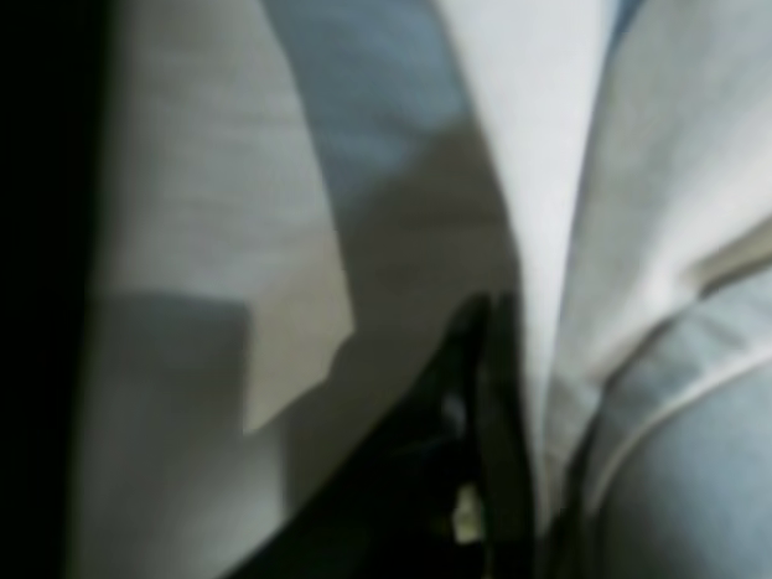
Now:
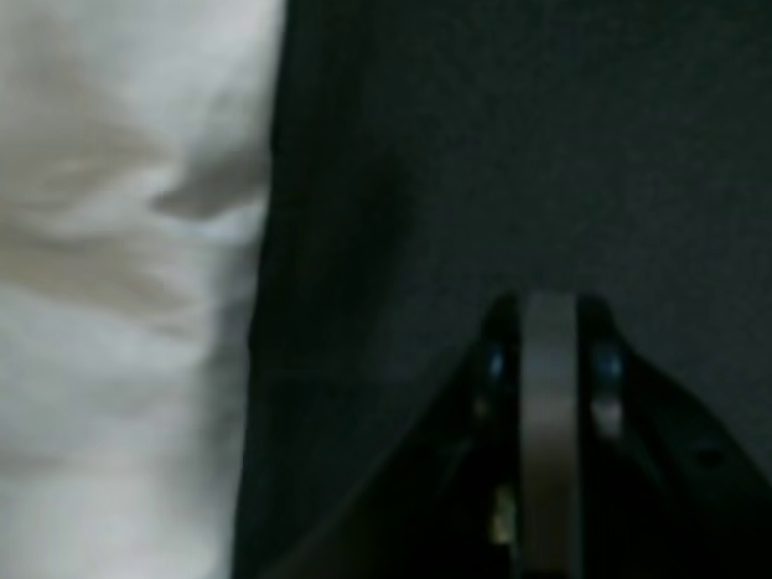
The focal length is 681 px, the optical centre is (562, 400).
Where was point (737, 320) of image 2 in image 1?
out of view
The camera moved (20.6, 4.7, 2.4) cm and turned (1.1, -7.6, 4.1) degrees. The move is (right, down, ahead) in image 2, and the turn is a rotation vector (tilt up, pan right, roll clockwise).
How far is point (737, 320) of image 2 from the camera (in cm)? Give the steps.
Same point in image 1: out of view, so can't triangulate
Depth by eye ≈ 19.7 cm
